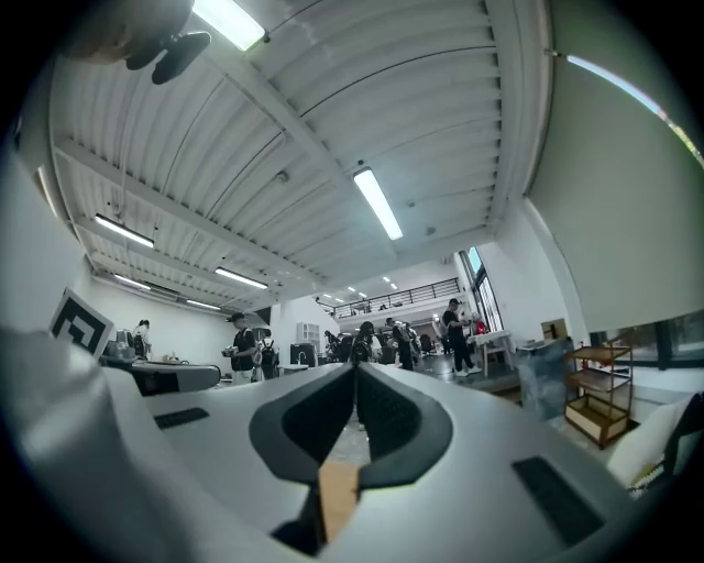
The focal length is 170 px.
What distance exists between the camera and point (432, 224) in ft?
8.29

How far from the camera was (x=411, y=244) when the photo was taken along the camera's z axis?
3.04 m

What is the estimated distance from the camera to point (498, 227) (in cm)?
215.9

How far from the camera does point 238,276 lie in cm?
288.9

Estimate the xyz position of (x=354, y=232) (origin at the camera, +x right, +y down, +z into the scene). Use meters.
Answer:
(0.001, -0.797, 2.603)

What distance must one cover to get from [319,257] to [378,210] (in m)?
1.75

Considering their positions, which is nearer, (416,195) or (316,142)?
(316,142)

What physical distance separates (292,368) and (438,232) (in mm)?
4197

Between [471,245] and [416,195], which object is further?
[471,245]

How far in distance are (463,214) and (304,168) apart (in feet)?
7.95

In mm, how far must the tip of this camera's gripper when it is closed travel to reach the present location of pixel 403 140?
1926

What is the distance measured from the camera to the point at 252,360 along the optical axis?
83.07 inches

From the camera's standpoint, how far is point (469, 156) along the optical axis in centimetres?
139.2

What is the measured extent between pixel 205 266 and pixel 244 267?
3.167 ft

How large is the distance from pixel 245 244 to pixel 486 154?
3.59m

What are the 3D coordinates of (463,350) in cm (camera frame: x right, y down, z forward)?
(216.4, 135.4, 282.7)

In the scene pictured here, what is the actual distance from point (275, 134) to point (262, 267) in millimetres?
2695

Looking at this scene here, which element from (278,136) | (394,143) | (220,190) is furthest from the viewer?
(220,190)

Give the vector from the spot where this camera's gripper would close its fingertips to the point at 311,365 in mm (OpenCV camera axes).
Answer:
(-1122, 2149, 3937)

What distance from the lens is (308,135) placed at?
111.6 centimetres

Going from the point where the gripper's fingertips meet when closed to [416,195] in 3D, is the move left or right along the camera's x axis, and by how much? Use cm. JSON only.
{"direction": "right", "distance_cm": 81.4}

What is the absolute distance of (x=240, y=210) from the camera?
73.04 inches

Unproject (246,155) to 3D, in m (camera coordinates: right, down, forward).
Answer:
(-1.066, -1.256, 1.238)

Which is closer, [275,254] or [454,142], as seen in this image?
[454,142]

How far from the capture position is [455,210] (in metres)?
2.21

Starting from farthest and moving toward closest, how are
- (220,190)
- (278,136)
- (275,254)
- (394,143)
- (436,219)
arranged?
(275,254)
(436,219)
(220,190)
(394,143)
(278,136)

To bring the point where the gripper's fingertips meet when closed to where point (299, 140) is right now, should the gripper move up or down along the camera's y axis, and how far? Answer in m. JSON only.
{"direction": "up", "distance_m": 1.259}
